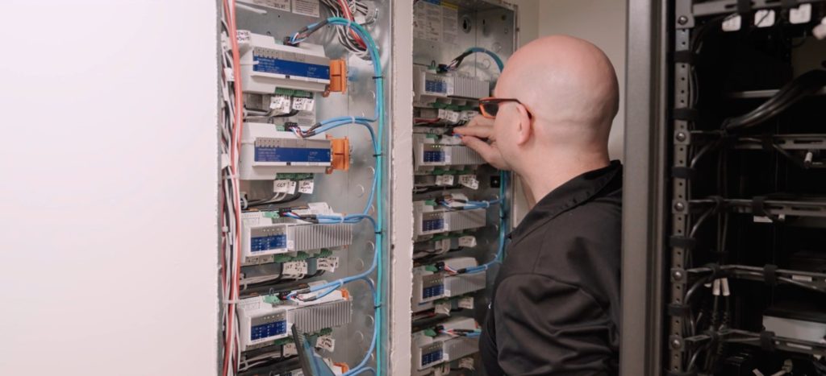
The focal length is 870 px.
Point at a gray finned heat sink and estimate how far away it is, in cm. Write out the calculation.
Pixel: (319, 236)
Opposite edges: (286, 237), (352, 234)
Size in pixels = sqrt((352 - 286)**2 + (237 - 234)**2) = 66 px
True size ~ 12.5 cm
Depth = focal length * true size / size in pixels = 870 * 12.5 / 66 = 164.8 cm
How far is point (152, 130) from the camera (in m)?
1.394
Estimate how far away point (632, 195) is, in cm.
119.7
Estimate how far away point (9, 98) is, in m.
1.274
